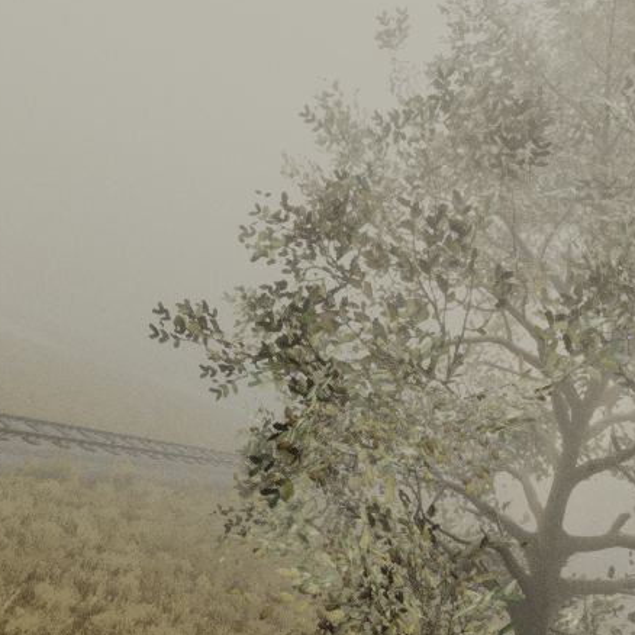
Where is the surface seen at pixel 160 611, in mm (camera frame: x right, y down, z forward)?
(-2988, 5599, 9939)

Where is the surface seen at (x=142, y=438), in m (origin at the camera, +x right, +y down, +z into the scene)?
(-7.58, 5.13, 21.79)

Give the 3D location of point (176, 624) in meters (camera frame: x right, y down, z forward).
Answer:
(-2.80, 6.13, 10.41)

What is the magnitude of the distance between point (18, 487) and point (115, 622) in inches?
213

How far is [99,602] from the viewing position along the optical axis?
9.62 meters

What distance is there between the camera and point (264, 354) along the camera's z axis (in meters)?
5.78

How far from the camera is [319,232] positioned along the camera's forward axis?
6.22 m

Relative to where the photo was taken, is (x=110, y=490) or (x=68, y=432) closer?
(x=110, y=490)

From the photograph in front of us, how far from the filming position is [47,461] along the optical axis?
14.2 m

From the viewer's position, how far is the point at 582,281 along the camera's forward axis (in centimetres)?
638

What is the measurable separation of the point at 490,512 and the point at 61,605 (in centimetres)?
796

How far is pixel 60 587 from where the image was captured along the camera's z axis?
9.73 metres

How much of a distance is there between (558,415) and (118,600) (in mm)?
9472

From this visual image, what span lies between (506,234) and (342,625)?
8.10 meters

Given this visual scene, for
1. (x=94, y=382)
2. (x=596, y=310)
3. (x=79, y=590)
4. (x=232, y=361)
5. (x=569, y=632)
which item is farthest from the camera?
(x=94, y=382)

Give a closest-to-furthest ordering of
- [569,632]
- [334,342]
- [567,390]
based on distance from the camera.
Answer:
[334,342] → [567,390] → [569,632]

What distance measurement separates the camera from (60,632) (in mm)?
8246

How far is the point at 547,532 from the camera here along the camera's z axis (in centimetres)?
923

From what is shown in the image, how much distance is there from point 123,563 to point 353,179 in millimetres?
9743

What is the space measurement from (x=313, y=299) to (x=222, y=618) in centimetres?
814

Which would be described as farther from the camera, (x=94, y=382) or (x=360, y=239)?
(x=94, y=382)

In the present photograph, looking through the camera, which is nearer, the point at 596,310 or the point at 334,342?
the point at 596,310
